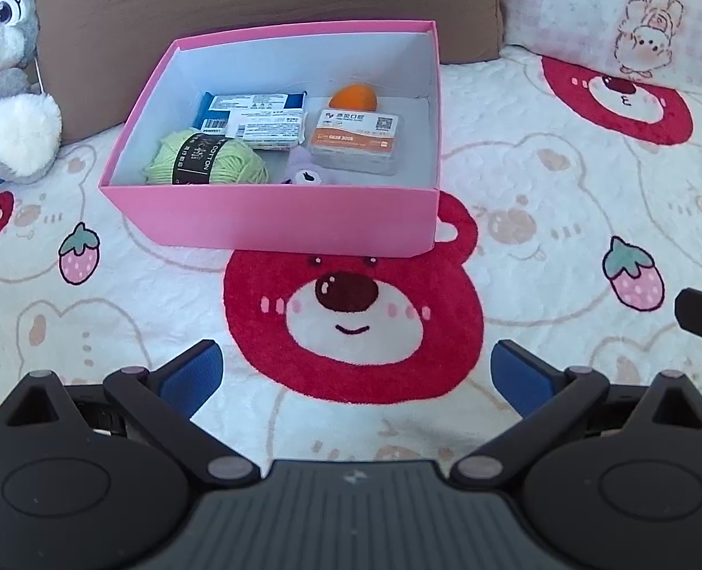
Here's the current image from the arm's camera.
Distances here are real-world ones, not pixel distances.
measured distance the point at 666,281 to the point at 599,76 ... 29.1 cm
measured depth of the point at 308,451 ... 30.8 cm
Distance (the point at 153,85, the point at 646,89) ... 60.6 cm
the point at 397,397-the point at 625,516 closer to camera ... the point at 625,516
